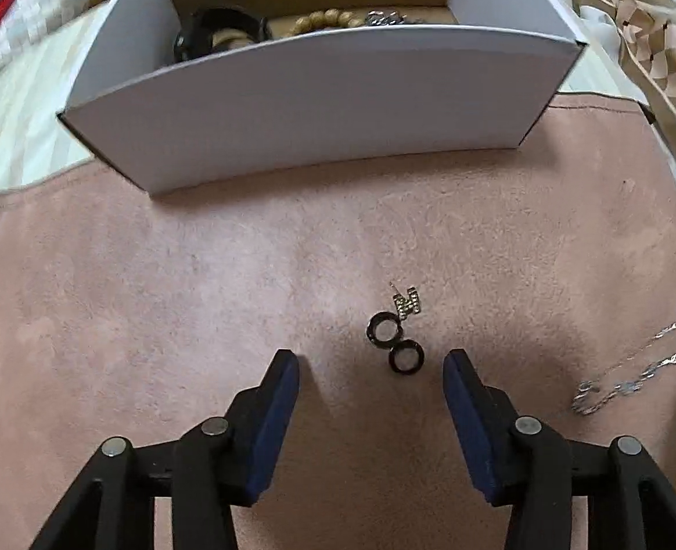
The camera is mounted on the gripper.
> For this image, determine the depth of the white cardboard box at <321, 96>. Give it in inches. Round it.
About 4 inches.
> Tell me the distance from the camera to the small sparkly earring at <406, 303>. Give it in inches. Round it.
Its depth is about 5 inches.
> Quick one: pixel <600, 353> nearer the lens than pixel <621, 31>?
yes
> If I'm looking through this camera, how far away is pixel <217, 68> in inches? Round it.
Pixel <217, 68> sits about 3 inches away.
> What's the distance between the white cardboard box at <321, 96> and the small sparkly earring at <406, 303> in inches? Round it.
My estimate is 3 inches.
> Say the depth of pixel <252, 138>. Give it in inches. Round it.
Approximately 5 inches.
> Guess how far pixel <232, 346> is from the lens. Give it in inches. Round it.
It's about 5 inches away.
